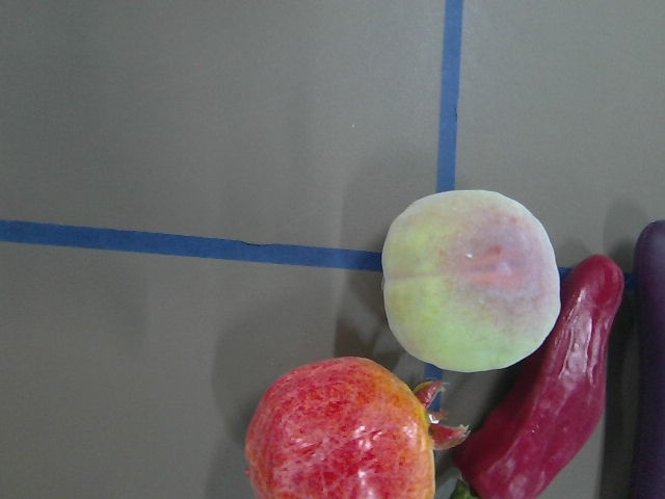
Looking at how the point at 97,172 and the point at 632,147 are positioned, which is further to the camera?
the point at 632,147

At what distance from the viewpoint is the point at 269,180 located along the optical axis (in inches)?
9.42

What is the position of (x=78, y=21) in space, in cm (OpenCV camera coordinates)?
(-12.0, -10.9, 22.7)

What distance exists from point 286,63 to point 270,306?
0.121 m

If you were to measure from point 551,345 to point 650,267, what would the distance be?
7.1 cm

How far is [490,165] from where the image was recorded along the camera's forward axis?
0.257 m

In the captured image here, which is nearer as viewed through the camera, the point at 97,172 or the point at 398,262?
the point at 398,262

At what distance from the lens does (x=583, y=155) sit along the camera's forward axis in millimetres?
266

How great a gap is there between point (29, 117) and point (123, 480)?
0.175 m

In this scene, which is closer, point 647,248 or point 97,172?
point 97,172

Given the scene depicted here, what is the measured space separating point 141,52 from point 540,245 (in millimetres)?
202

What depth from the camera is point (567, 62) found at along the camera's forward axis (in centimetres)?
26.6

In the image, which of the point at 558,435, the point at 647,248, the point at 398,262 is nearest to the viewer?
the point at 398,262

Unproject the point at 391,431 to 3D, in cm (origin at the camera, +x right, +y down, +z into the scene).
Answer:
(2.2, 6.7, 17.8)

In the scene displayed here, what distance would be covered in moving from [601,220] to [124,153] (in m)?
0.253

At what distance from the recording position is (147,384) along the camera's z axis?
0.748ft

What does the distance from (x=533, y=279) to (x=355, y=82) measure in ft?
0.433

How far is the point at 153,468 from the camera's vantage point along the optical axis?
22.8cm

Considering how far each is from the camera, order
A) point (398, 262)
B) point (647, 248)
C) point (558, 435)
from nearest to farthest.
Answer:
point (398, 262)
point (558, 435)
point (647, 248)

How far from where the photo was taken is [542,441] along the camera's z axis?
0.738 ft

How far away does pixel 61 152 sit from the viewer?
0.225 metres

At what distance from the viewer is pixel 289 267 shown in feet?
0.786

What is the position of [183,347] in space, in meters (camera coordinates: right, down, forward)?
(-0.071, 0.046, 0.231)
